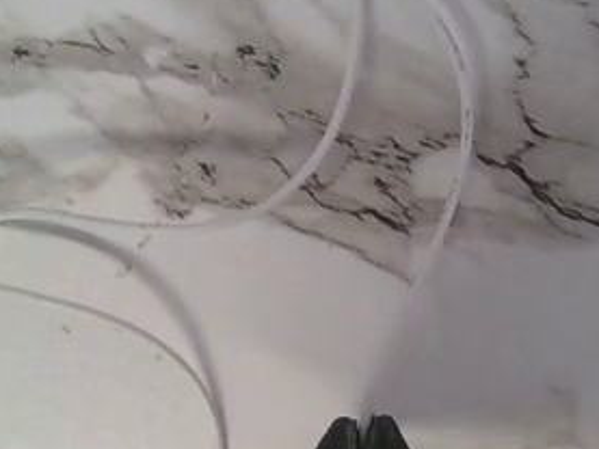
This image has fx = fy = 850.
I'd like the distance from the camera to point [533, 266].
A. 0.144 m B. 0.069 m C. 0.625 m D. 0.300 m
A. 0.144 m
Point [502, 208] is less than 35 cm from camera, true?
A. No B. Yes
B. Yes
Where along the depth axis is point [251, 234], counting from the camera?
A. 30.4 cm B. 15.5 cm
B. 15.5 cm
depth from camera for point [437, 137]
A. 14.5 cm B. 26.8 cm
A. 14.5 cm
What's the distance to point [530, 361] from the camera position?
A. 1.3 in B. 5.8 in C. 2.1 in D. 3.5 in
B. 5.8 in
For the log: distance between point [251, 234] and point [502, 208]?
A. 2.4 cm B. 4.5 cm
B. 4.5 cm
